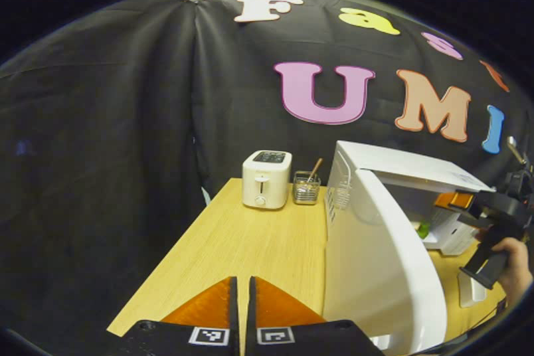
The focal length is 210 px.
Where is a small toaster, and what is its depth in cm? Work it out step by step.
Pixel: (266, 167)
Opposite edges: (243, 177), (289, 181)
Size in the image = √((289 − 243)² + (181 − 177)²) = 46 px
True size ≈ 12.8 cm
Distance = focal length × true size ÷ size in the image = 210 × 12.8 ÷ 46 = 58.4 cm
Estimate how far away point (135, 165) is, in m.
0.561
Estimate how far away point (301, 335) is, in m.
0.066
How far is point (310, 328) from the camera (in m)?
0.070
